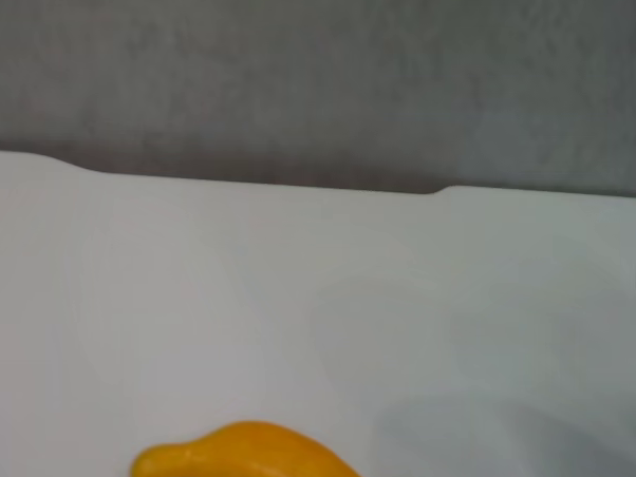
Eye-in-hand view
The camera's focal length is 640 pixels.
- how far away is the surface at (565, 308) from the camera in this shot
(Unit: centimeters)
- Approx. 50.9 centimeters
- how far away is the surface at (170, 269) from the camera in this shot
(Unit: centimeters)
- Approx. 41.4 centimeters
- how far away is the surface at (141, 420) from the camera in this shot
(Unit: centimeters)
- Approx. 31.2 centimeters
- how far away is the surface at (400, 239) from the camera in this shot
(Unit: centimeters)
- Approx. 53.2 centimeters
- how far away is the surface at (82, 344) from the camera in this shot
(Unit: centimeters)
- Approx. 34.3 centimeters
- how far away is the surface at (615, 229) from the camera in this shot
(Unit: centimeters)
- Approx. 67.2 centimeters
